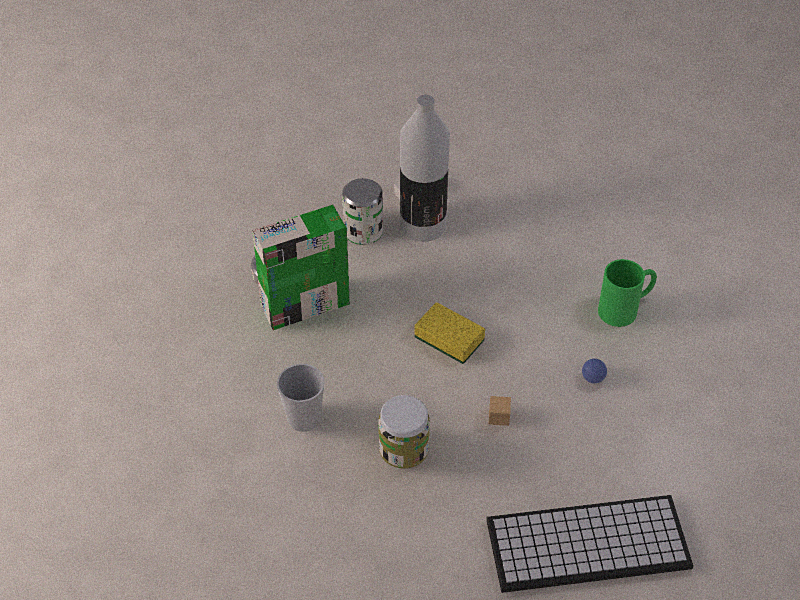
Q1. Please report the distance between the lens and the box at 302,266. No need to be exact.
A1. It's 2.3 m away.

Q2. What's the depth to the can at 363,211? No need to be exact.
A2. 2.5 m from the camera.

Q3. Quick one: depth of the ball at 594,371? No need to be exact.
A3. I'd estimate 2.3 m.

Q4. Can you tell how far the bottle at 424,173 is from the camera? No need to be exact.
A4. That's 2.4 m.

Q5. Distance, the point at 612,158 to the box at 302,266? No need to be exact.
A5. Around 0.7 m.

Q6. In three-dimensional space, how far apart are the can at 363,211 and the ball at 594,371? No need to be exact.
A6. They're about 0.5 m apart.

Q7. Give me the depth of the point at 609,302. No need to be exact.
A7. Roughly 2.4 m from the viewpoint.

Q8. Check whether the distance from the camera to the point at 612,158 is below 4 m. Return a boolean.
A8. True

